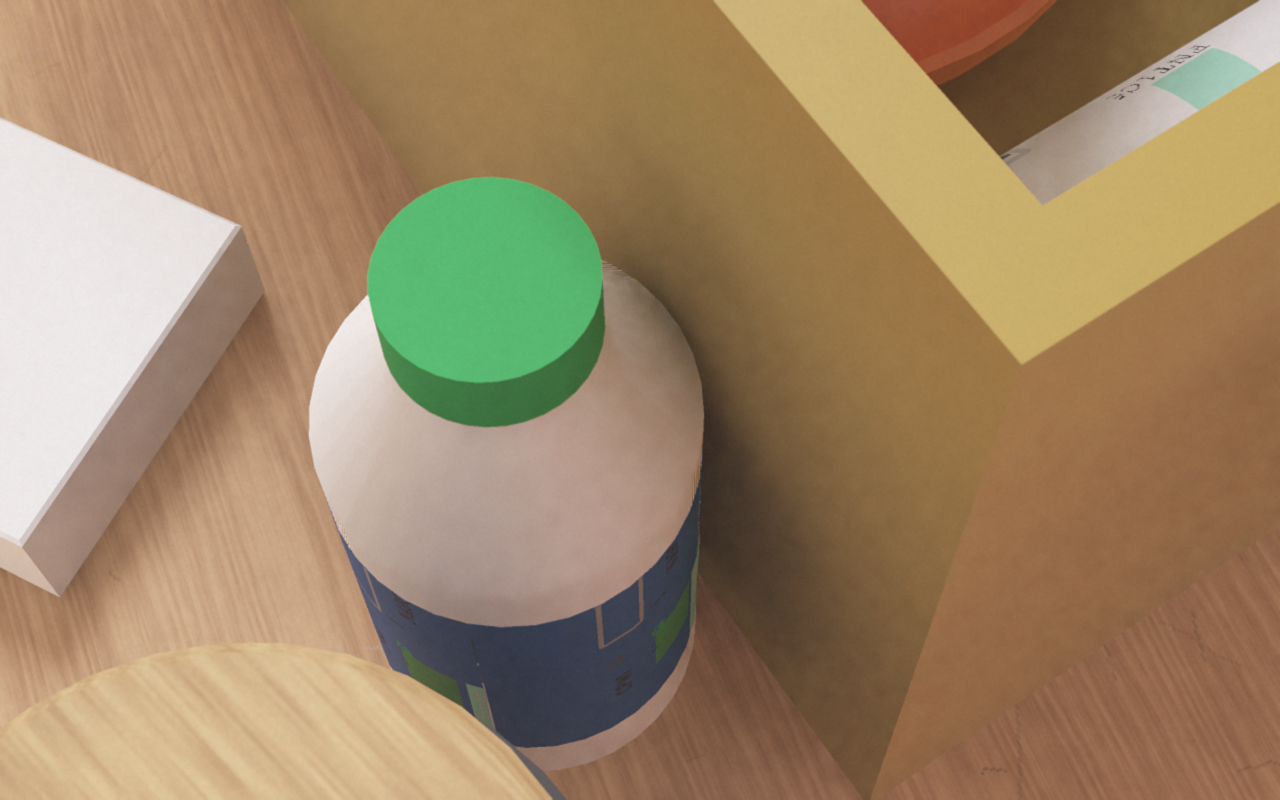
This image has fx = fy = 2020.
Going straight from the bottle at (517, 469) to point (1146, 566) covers 11.9 centimetres.
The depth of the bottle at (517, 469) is 26.8 centimetres.
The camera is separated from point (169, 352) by 37.3 centimetres.
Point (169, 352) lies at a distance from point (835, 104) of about 19.1 centimetres.
